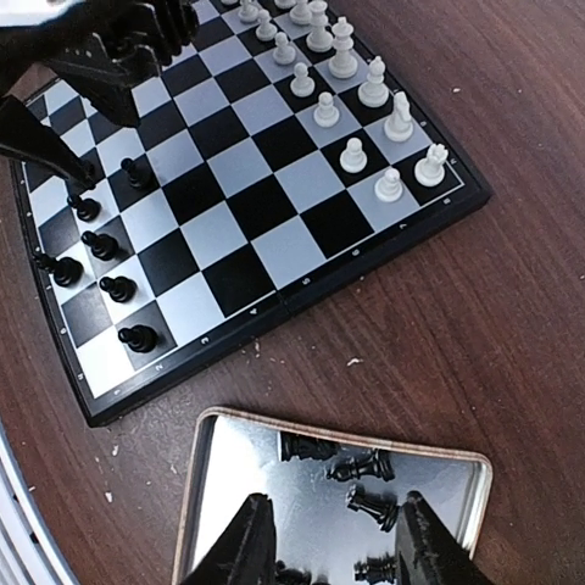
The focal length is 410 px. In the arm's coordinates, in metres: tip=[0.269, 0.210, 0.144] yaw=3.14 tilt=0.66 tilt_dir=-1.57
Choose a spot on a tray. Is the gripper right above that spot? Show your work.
Tray: pixel (338, 507)
Going straight down, the gripper lands at: (335, 447)
Gap right in the image ≈ 0.001 m
Gap up in the image ≈ -0.038 m
Image right, in the arm's axes = (cos(yaw), sin(yaw)) = (cos(3.14), sin(3.14)) = (-1.000, 0.002)
Image up, in the arm's axes = (-sin(yaw), cos(yaw)) = (-0.002, -1.000)
Move = gap right * image right + gap up * image up = 0.001 * (-1.000, 0.002) + (-0.038) * (-0.002, -1.000) = (-0.001, 0.038) m
Target = tip + move = (0.269, 0.210) + (-0.001, 0.038) = (0.268, 0.248) m
Length of the move = sqrt((-0.001)^2 + 0.038^2) = 0.038 m
Lined up (within 0.02 m)? 0.038 >= 0.02, so no
